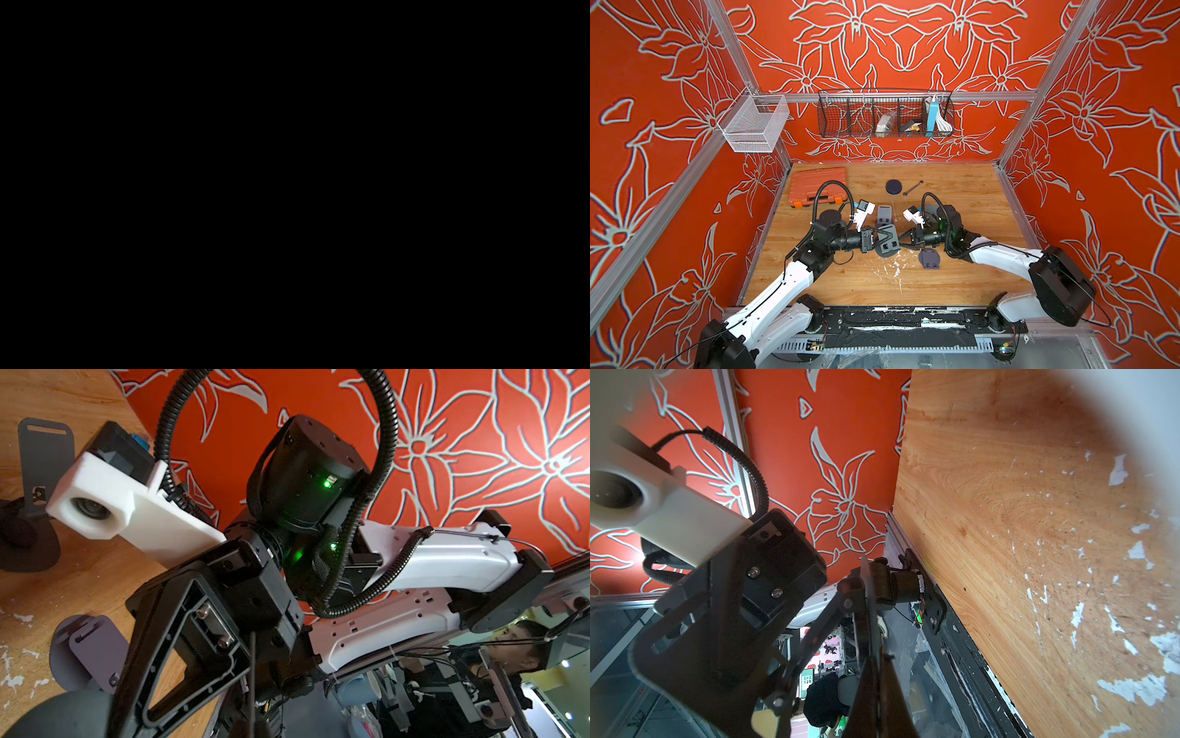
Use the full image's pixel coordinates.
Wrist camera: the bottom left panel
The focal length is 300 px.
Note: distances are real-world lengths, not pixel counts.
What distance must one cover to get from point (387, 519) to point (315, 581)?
51.1 cm

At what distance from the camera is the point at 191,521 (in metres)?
0.17

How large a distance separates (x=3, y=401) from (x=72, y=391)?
0.15 m

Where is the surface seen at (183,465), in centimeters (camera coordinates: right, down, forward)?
(-28.3, -20.7, 73.5)

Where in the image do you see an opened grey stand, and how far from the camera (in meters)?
(46, 456), 0.248 meters

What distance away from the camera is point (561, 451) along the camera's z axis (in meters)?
0.66

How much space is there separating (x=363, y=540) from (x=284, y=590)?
0.410 feet

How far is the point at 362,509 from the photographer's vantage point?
22.4 centimetres

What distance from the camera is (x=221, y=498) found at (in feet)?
2.47

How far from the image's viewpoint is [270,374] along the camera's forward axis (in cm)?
66.1

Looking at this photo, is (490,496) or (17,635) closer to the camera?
(17,635)

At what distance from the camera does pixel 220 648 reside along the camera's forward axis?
0.561 ft

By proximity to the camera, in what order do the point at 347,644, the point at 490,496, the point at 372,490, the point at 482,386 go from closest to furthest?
the point at 372,490
the point at 347,644
the point at 482,386
the point at 490,496

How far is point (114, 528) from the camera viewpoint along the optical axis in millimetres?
146

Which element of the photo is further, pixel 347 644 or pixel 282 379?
pixel 282 379

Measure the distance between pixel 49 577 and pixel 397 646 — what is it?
470 millimetres

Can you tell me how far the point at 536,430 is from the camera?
2.124 ft

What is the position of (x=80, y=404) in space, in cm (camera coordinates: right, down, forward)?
(-36.4, -23.6, 47.1)
